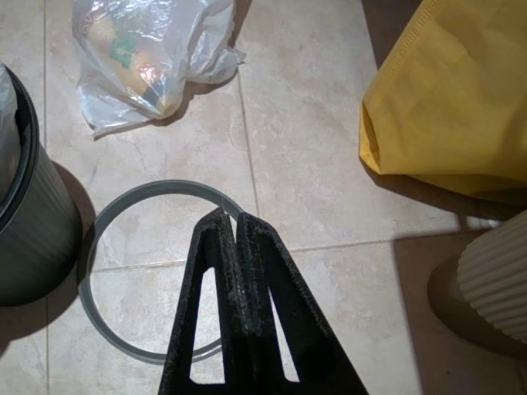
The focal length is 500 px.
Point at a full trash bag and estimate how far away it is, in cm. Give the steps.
Location: (150, 46)
Edge pixels: (77, 53), (240, 53)
Size in the image = 240 - 77 = 163 px
True size ≈ 23.6 cm
Depth = focal length * true size / size in the image = 500 * 23.6 / 163 = 72.4 cm
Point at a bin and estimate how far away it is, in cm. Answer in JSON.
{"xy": [11, 231], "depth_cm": 47.5}
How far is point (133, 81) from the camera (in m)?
0.699
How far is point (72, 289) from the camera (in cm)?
67.9
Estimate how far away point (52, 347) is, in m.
0.659
